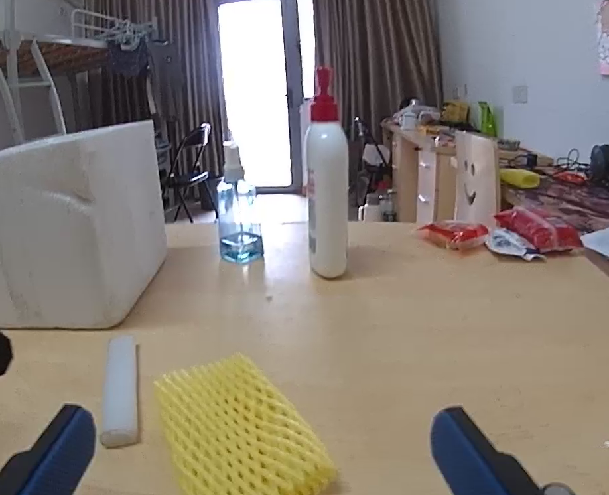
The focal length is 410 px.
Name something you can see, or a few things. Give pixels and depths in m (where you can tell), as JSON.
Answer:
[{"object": "yellow foam net", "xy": [245, 436]}, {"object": "white foam stick", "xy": [121, 399], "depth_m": 0.215}, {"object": "wooden table", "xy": [461, 371], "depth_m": 0.254}, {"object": "white styrofoam box", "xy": [56, 225], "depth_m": 0.270}]

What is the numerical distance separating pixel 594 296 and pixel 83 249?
0.484 m

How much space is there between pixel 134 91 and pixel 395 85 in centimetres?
242.3

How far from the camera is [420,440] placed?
198 mm

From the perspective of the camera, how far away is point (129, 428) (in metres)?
0.195

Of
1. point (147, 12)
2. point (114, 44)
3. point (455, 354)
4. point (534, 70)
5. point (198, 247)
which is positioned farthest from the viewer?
point (147, 12)

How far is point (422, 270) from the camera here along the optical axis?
0.412 metres

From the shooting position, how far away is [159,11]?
321.7 cm

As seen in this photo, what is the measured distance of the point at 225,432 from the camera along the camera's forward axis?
19.0cm

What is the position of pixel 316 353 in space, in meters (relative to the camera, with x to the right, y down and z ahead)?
(0.009, 0.074, 0.278)

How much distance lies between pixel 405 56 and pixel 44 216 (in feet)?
11.864

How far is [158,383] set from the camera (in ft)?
0.738

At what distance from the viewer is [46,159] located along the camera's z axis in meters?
0.252

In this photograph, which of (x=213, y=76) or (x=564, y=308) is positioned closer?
(x=564, y=308)

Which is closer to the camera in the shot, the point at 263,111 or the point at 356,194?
the point at 356,194

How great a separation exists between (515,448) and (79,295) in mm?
329

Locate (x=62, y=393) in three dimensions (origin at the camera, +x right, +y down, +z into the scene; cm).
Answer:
(-16.3, 9.7, 22.8)

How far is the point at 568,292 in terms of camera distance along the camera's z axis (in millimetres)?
358
